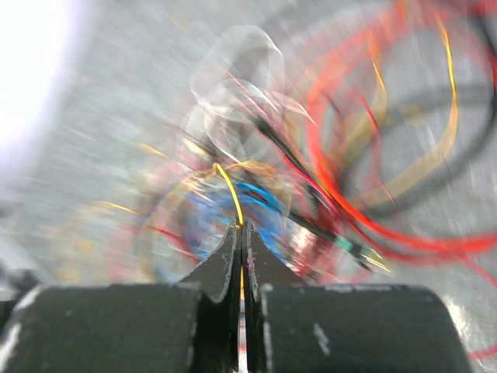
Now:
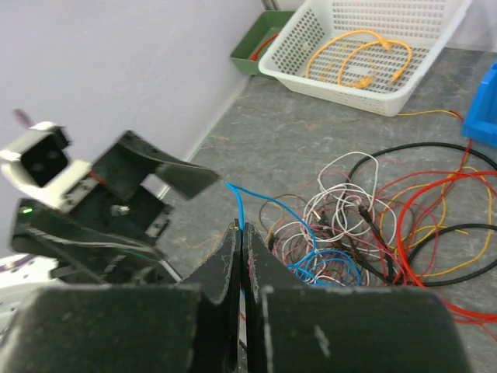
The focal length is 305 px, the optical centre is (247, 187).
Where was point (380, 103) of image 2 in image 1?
out of view
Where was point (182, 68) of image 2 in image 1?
out of view
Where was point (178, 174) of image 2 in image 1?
moved
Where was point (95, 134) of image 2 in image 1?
out of view
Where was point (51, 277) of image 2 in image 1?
out of view
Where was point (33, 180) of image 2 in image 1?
moved
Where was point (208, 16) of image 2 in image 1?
out of view
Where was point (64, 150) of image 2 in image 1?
moved
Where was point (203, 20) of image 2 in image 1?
out of view
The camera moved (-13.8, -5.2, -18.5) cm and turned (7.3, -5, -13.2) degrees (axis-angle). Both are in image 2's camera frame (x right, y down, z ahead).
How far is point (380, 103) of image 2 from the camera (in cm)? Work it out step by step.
Match in image 1: out of view, so can't triangulate
Depth by eye: about 54.5 cm
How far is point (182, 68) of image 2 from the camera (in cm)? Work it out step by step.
Match in image 1: out of view, so can't triangulate
Depth by eye: about 78.3 cm
